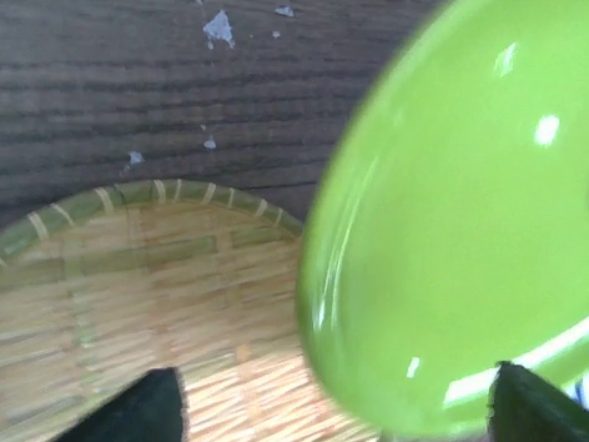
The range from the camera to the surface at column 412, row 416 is 14.1 cm.
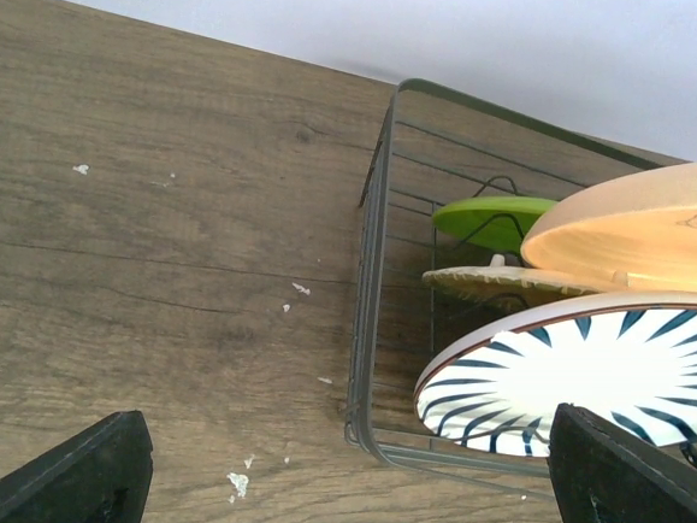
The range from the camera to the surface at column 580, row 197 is 21.0 cm.
